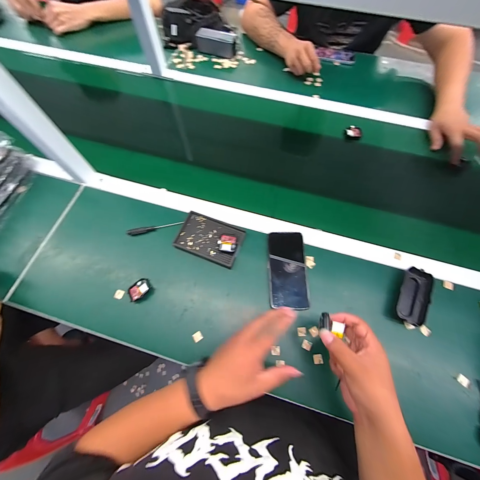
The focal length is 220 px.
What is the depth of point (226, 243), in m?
0.468
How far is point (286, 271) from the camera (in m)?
0.456
